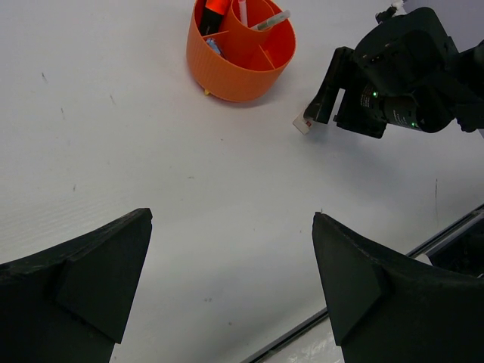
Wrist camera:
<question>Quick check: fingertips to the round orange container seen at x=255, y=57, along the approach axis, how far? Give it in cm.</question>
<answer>around 31.5cm</answer>
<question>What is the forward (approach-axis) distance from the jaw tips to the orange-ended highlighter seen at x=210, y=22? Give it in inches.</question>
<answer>around 13.4in</answer>
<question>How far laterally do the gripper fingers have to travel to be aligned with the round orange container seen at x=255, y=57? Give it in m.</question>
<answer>0.023m right</answer>
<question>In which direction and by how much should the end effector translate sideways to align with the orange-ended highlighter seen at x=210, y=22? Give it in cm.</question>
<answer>3.9cm left</answer>
